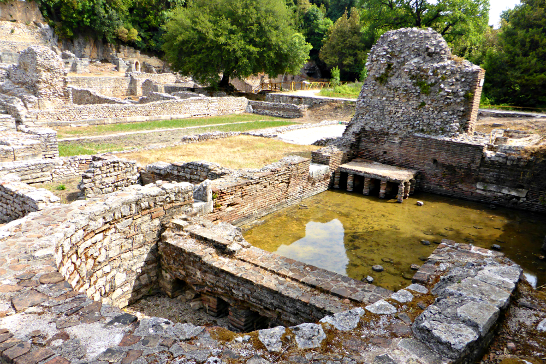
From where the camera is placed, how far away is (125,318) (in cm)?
303

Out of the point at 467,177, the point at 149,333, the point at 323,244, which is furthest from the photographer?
the point at 467,177

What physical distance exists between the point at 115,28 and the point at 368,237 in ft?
129

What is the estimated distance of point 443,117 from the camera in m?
11.8

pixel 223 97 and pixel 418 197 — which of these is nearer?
pixel 418 197

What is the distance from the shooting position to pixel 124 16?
129ft

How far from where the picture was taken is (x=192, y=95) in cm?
2592

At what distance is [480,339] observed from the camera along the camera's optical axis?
2.78 metres

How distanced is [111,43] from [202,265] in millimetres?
41795

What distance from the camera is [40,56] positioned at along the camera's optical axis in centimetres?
1827

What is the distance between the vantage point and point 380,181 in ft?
36.3

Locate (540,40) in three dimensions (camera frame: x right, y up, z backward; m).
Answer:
(15.94, 8.47, -21.09)

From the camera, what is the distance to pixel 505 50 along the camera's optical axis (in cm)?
2250

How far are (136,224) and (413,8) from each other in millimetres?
32832

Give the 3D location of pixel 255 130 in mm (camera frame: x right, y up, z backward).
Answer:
(-882, 2632, -18141)

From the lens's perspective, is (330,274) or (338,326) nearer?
(338,326)

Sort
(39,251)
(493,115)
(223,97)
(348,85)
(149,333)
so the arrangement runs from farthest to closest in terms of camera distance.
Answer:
(348,85), (223,97), (493,115), (39,251), (149,333)

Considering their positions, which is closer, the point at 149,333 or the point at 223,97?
the point at 149,333

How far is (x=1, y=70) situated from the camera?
64.0 feet

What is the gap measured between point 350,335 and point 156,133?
568 inches

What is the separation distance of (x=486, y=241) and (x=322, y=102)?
63.0 feet

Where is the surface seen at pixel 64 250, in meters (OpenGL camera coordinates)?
(-2.46, -0.80, -4.16)

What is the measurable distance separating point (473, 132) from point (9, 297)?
535 inches
